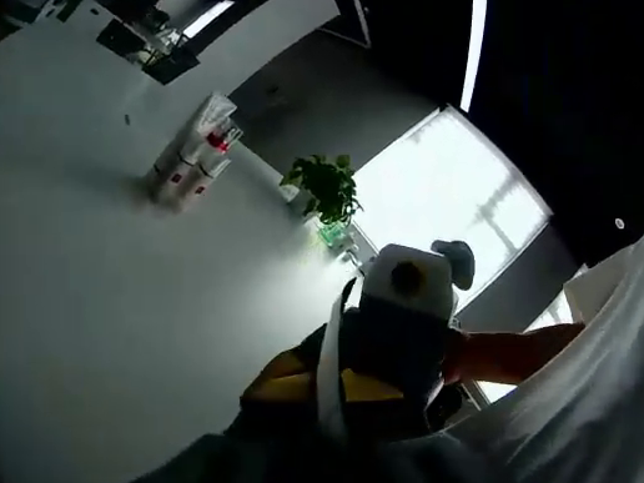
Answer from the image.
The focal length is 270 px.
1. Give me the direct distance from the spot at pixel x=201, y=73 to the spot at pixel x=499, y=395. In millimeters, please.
4517 mm
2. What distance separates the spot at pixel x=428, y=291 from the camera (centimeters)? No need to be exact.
17 cm
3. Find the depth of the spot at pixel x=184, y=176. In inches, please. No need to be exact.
14 in
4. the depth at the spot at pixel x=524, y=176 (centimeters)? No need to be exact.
217 cm
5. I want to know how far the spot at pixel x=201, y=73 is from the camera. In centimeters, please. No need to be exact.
217 cm
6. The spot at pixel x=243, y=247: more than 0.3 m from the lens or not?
yep
